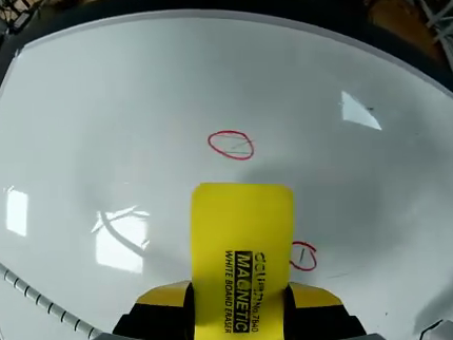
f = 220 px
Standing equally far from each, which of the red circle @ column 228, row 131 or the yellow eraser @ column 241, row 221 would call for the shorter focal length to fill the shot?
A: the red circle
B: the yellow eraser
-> B
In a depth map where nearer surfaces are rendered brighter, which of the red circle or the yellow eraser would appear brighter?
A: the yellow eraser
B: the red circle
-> A
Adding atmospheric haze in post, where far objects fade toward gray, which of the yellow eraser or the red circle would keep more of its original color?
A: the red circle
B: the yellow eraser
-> B
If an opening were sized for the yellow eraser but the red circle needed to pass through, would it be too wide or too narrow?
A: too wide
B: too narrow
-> A
